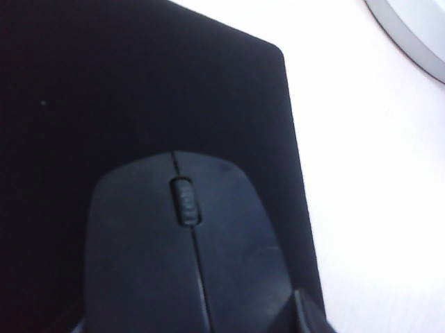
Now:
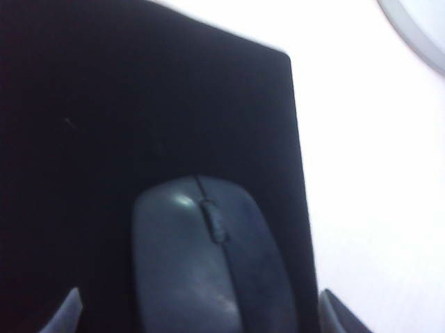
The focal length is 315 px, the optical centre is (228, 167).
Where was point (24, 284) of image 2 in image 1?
out of view
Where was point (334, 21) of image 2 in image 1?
[328, 18]
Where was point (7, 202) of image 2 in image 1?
out of view
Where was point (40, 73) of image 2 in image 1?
[9, 43]
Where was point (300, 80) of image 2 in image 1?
[295, 71]
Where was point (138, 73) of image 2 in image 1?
[119, 51]
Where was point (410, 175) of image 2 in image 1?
[413, 172]
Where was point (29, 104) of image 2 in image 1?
out of view
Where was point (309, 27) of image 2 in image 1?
[302, 21]
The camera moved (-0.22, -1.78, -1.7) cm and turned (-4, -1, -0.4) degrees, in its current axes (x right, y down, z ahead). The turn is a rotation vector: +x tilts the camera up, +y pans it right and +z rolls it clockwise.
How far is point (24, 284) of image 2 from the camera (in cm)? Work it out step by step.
In image 1: out of view, so can't triangulate
Depth by eye ≈ 11.3 cm
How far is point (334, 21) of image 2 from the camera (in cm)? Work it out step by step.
In image 1: (328, 18)
Lens distortion: small
Without the rotation = (328, 18) rotated by (4, 1, 0.4) degrees = (339, -10)
Shift in y = -10 − 21 = -31 px
Pixels from centre = -10 − 167 = -177 px
Depth = (focal length × move down − pixels from centre × move ahead) / shift = (315 × (-1.78) − (-177) × (-1.7)) / (-31) = (-560.7 − 300.9) / (-31) = -861.6 / (-31) = 27.8 cm
